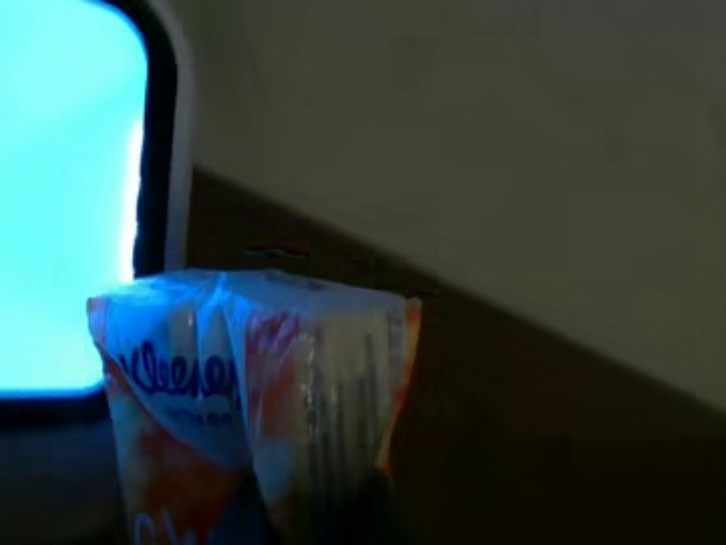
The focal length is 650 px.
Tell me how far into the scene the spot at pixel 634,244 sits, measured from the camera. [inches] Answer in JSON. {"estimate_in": 12.6}
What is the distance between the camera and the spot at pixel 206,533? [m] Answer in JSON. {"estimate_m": 0.092}
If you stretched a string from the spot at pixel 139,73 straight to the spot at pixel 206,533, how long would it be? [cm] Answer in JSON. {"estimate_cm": 8.5}
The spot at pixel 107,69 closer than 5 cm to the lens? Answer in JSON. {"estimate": false}
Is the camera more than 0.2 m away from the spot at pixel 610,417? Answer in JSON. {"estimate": true}
